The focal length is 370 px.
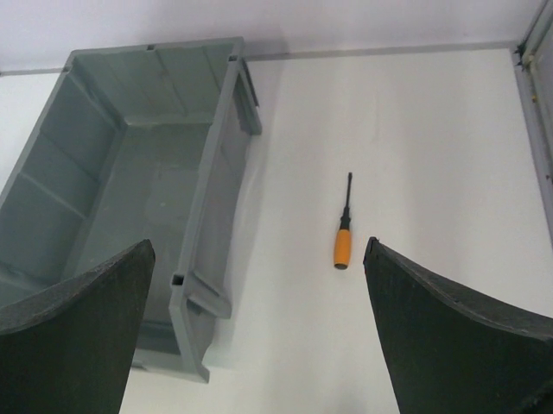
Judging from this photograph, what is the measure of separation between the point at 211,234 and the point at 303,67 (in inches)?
15.99

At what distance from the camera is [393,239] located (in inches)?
20.93

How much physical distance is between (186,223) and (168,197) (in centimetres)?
6.4

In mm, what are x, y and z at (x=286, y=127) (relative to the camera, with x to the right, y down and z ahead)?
(17, -139, 652)

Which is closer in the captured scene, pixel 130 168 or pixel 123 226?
pixel 123 226

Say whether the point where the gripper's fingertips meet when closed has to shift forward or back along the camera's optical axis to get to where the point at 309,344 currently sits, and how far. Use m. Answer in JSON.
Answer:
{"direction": "forward", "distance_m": 0.336}

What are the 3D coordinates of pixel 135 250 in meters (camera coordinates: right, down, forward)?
(-0.049, 0.015, 0.126)

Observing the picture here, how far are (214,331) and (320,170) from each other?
0.960 ft

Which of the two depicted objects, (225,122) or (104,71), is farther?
(104,71)

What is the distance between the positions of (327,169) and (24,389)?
0.557 metres

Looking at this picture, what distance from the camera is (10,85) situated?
33.09 inches

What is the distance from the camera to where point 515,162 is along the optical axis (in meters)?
0.554

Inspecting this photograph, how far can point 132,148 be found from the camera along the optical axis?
0.685 metres

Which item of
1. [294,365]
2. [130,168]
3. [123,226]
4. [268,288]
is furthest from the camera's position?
[130,168]

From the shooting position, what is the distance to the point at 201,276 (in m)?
0.409

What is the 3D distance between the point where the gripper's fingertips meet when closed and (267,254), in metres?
0.405

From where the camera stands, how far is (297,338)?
492 mm

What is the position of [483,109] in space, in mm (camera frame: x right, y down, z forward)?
(330, -155, 603)

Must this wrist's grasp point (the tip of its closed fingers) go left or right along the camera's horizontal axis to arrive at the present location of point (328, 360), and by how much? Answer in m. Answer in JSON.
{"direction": "right", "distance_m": 0.073}

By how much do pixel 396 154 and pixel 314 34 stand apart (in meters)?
0.286

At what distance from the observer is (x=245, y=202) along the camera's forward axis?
1.956ft

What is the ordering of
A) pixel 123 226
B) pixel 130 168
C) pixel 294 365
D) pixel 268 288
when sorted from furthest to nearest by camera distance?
1. pixel 130 168
2. pixel 123 226
3. pixel 268 288
4. pixel 294 365

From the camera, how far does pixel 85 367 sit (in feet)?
0.288

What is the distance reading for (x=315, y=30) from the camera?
68.5cm

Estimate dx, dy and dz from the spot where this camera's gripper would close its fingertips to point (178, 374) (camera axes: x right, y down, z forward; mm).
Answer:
(-107, 179, 278)

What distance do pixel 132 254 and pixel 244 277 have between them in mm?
427

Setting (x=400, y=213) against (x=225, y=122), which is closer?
(x=225, y=122)
